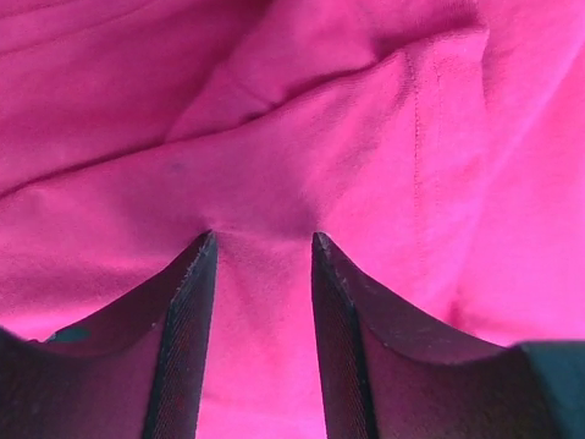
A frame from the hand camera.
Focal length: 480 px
1. The cloth at pixel (270, 65) sideways from the fingers: how far, in centimetres?
0.2 centimeters right
